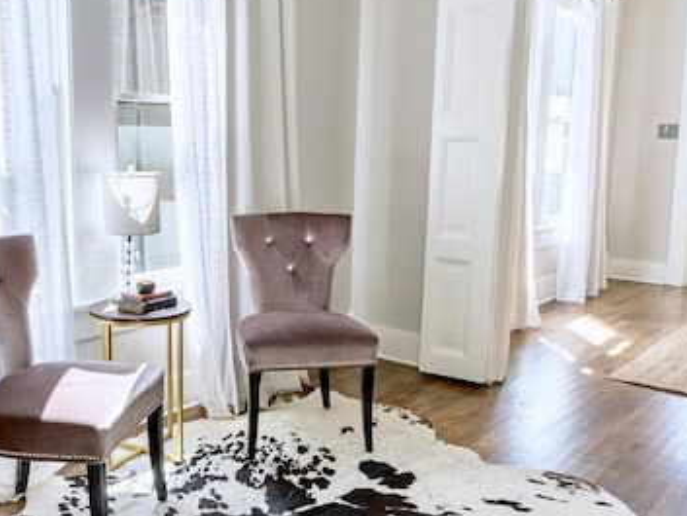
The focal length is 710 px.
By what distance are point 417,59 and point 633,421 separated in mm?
2245

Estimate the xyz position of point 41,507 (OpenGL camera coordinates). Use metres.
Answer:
(-1.07, -0.88, -2.42)

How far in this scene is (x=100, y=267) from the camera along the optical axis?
9.98 ft

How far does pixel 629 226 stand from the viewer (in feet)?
23.5

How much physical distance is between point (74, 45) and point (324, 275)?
4.83 ft

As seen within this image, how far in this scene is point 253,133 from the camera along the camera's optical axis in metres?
3.51

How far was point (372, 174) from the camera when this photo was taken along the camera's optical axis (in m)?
4.33

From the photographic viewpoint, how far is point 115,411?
6.80ft

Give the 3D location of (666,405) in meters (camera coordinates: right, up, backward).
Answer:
(1.65, -0.76, -3.76)

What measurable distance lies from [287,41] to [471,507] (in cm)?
234

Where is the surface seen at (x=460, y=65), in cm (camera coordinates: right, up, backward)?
(61, 103, -382)

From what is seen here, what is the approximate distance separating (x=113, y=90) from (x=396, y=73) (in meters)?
1.79

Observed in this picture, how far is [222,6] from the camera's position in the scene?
3.21 meters

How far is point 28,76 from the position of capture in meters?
2.45

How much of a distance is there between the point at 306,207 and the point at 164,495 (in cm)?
199

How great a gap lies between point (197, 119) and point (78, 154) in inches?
22.1

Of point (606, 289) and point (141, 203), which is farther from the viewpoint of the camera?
point (606, 289)

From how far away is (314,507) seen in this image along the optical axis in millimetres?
2531

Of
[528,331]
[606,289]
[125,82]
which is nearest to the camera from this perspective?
[125,82]

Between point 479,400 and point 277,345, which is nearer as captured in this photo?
point 277,345

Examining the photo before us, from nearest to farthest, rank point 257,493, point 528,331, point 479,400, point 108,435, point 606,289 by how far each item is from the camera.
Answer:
point 108,435, point 257,493, point 479,400, point 528,331, point 606,289

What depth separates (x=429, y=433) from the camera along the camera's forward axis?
3.25 m

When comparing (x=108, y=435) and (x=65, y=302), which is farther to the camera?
(x=65, y=302)
